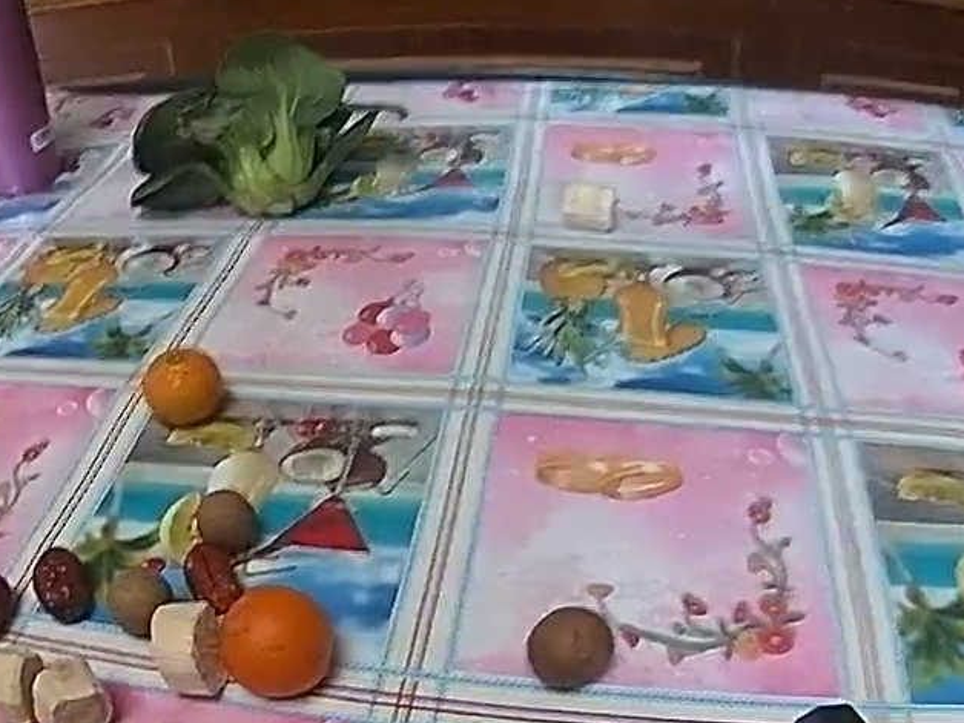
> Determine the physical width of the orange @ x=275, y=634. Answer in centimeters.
3cm
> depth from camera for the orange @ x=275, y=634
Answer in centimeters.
26cm
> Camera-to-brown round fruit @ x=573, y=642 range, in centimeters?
26cm
